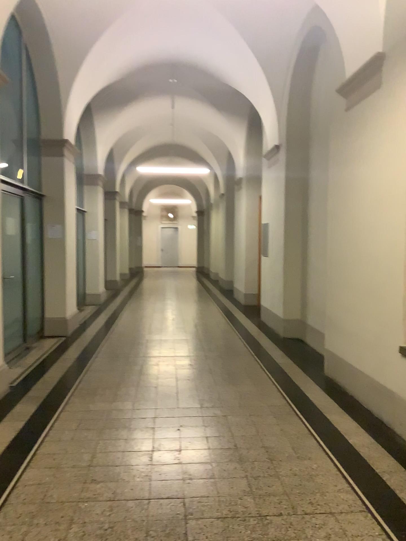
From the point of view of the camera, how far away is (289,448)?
10.5ft

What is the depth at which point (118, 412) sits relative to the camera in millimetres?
3865

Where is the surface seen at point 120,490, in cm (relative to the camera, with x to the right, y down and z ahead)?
(-48, 133, 266)

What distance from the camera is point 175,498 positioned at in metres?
2.57

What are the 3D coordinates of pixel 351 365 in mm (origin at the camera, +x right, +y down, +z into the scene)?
(1471, 999, 4441)

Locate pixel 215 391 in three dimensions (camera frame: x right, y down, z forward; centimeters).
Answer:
(13, 124, 442)

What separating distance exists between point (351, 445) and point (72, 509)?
1.95m

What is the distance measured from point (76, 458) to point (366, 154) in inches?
136

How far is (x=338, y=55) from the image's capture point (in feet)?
15.4

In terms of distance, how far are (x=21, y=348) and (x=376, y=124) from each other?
4237 millimetres

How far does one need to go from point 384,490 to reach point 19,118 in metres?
4.58

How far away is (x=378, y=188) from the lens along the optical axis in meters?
3.80

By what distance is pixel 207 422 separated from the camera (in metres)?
3.65

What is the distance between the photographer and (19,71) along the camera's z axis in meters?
4.47

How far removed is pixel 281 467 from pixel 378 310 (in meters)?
1.59

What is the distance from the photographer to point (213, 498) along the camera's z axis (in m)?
2.58

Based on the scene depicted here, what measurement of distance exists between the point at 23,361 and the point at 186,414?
1893 mm

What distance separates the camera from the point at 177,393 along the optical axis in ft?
14.3
